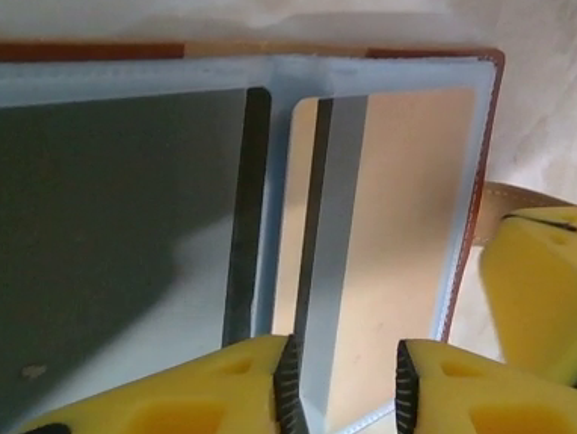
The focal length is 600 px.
The range from the camera to the orange card @ (398,189) is 139 millimetres.
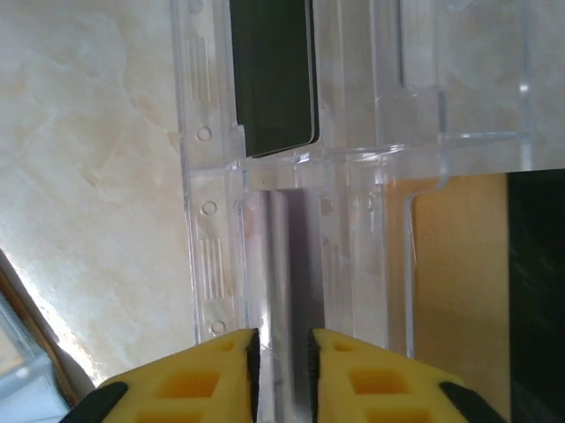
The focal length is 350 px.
The range from the camera to the orange card @ (455,282) is 96 millimetres.
